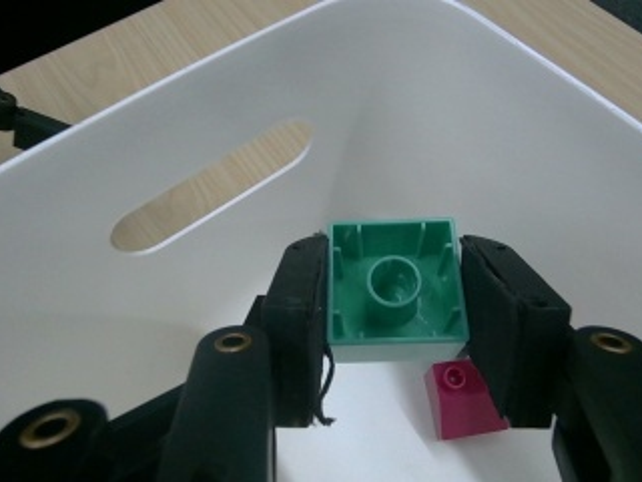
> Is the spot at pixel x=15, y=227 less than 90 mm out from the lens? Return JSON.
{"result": false}
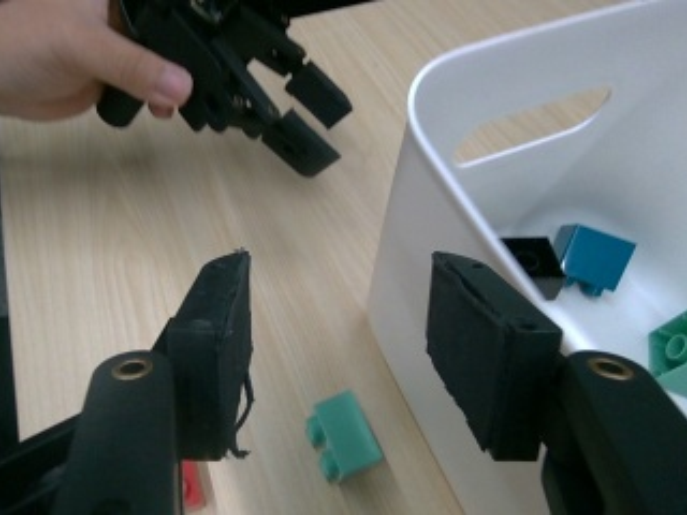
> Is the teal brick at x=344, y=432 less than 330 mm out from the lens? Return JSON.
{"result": true}
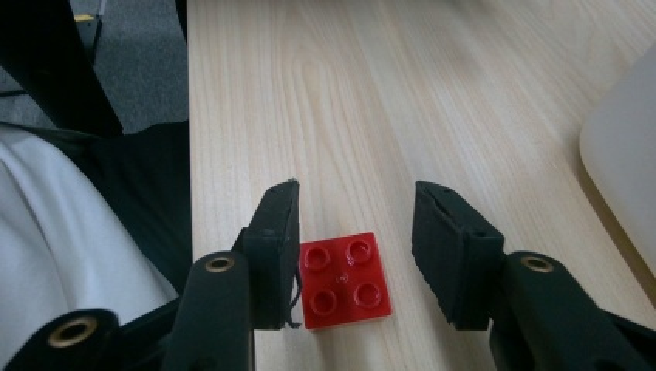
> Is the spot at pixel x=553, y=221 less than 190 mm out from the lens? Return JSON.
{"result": true}
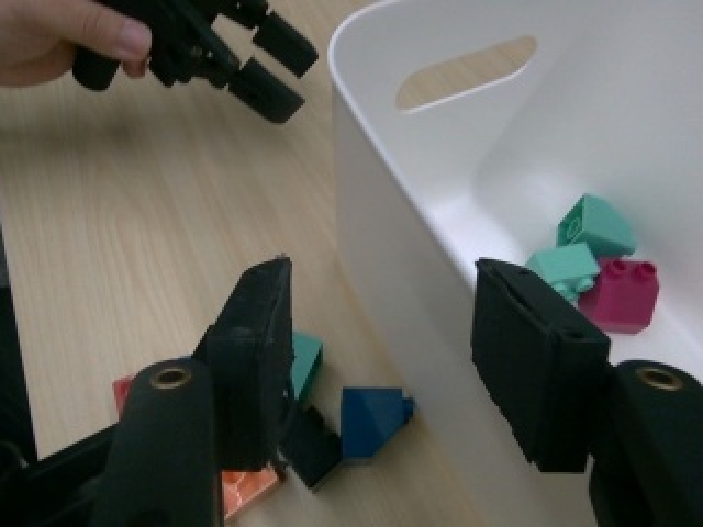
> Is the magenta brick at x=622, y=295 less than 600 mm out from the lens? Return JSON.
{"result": true}
